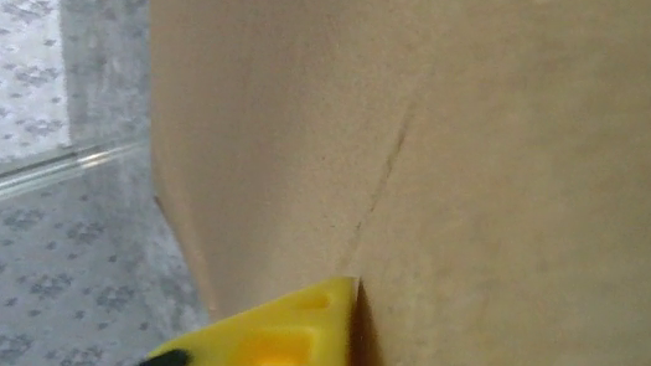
The left-right offset of the cardboard at (520, 144) with respect to the end effector is 1.8 cm to the right.
As far as I can tell, the cardboard at (520, 144) is 6.3 cm from the camera.
